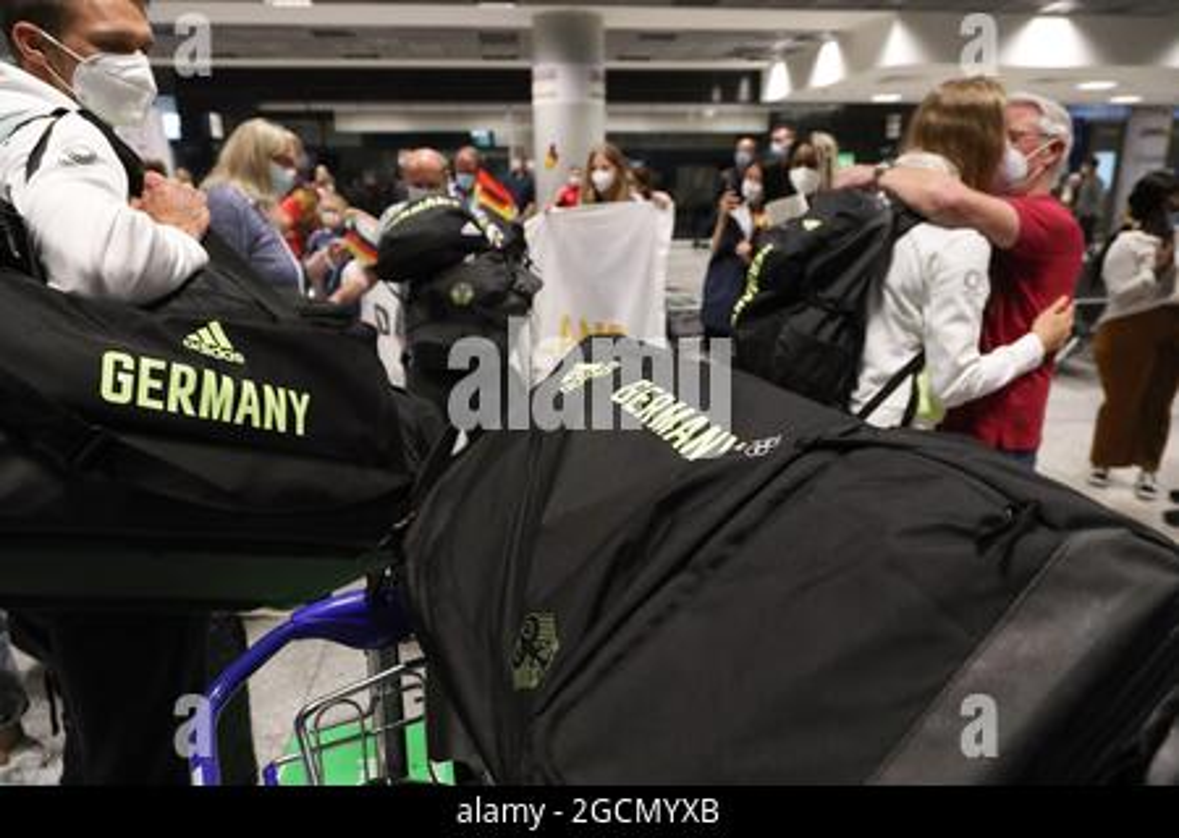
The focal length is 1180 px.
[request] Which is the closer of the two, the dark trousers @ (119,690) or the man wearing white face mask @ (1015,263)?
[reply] The dark trousers
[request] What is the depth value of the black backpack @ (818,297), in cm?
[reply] 276.4 centimetres
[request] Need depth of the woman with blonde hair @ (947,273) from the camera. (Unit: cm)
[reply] 264.8 centimetres
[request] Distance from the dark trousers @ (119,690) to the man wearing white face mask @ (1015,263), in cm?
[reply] 217.2 centimetres
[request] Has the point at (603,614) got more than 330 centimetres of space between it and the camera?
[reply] No
